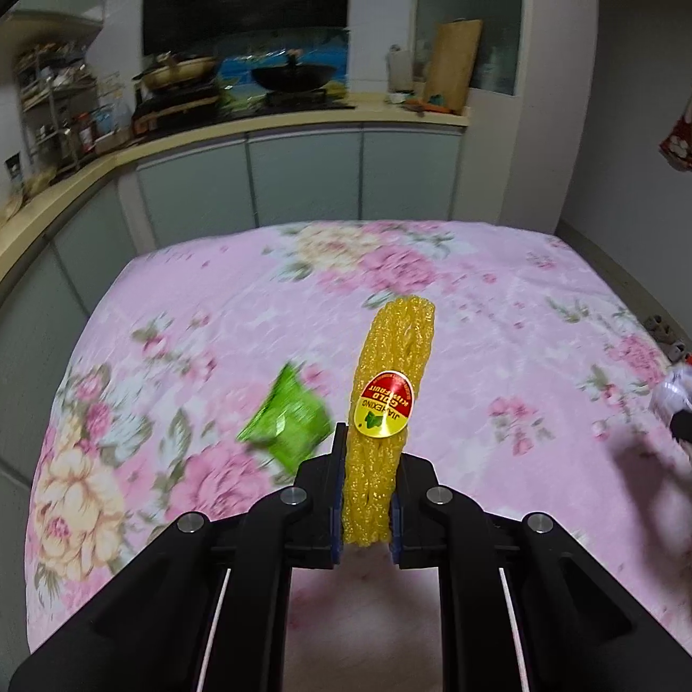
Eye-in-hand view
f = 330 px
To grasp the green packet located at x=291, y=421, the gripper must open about 43 millimeters.
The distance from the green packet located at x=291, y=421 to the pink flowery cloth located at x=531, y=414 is 175 millimeters.
